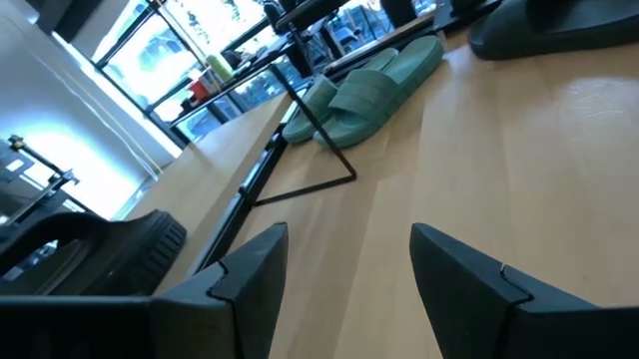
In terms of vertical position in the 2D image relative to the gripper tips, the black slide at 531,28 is further up.
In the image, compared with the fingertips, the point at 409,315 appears lower.
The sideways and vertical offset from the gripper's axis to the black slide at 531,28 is 236 millimeters to the right and 99 millimeters up.
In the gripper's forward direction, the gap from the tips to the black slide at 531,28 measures 322 millimeters.
